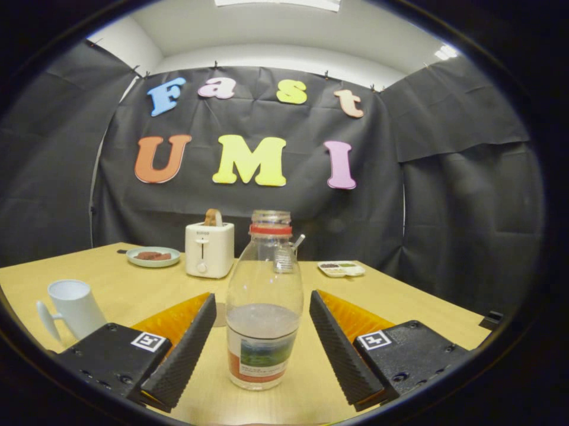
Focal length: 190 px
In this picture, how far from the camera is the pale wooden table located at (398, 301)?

The z-distance from the camera to the pale wooden table located at (398, 301) is 0.369 m.

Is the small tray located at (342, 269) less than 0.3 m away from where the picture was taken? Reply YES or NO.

NO

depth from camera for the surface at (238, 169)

The depth at the surface at (238, 169) is 0.864 m.

